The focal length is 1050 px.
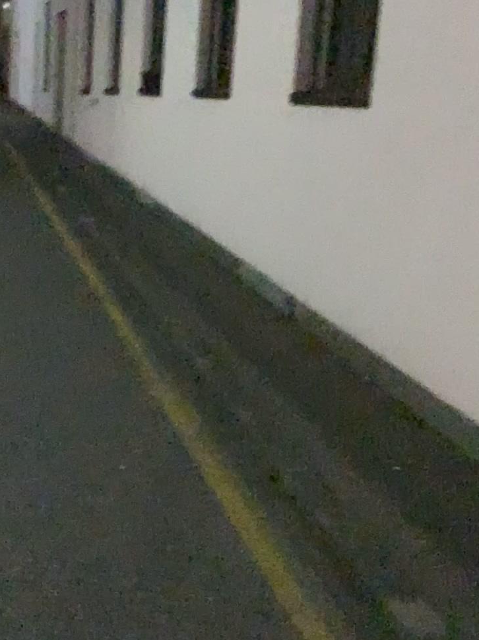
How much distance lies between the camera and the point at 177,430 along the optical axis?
407cm

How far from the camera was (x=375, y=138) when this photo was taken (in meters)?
4.96

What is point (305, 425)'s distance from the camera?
4214 millimetres

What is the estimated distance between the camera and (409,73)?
4595 millimetres

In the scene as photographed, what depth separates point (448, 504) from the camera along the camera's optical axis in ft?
11.6

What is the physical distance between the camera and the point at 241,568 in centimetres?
303

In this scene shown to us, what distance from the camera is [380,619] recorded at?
282cm

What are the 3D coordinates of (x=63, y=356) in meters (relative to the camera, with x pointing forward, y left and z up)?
(4.80, 0.81, -0.17)

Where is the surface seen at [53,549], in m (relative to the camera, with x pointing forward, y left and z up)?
(2.99, 0.53, -0.65)

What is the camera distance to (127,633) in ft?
8.53

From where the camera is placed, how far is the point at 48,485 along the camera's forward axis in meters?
3.42
